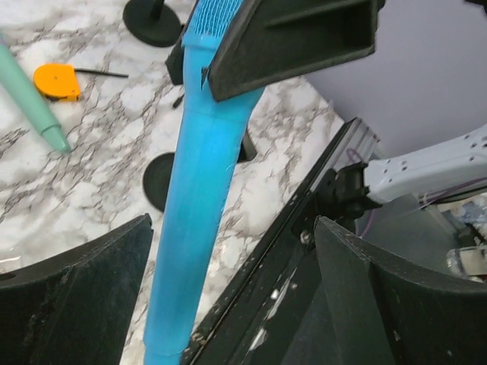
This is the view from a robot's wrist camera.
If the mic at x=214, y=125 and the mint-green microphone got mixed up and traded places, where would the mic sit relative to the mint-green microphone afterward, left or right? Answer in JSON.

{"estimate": "left"}

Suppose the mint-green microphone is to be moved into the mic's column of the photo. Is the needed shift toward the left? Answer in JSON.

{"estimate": "no"}

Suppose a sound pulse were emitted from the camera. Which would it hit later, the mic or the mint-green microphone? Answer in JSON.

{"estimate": "the mint-green microphone"}

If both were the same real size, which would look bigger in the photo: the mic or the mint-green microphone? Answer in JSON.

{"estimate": "the mic"}

